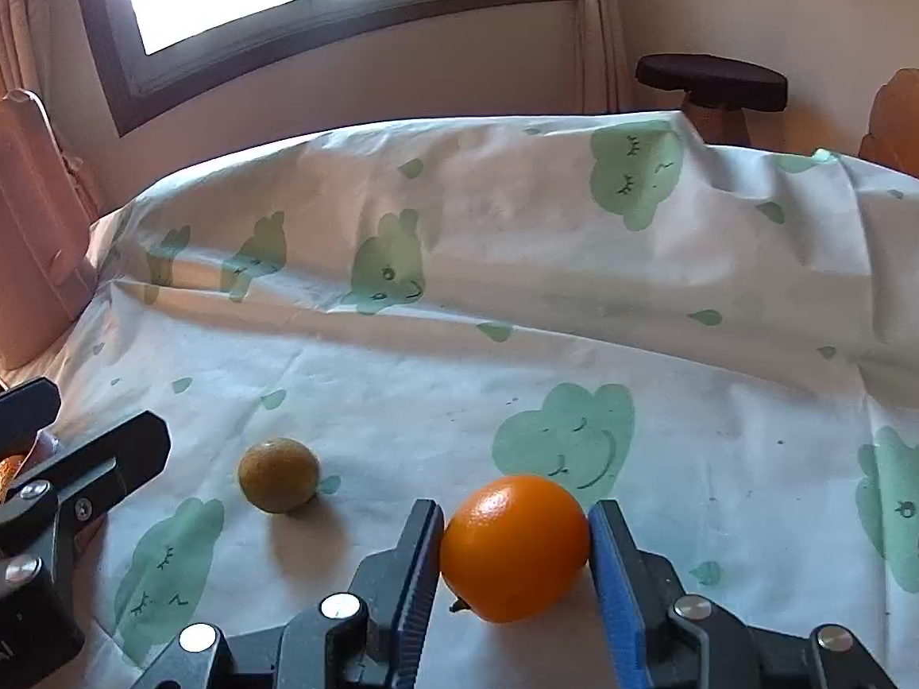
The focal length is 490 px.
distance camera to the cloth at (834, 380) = 0.163 meters
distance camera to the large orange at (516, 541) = 0.105 meters
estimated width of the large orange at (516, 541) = 0.036 meters
